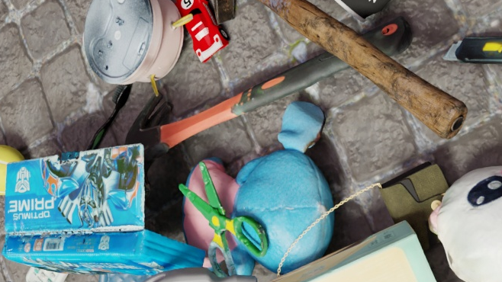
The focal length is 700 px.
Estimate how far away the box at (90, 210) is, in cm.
76.6
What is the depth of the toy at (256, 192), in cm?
73.2
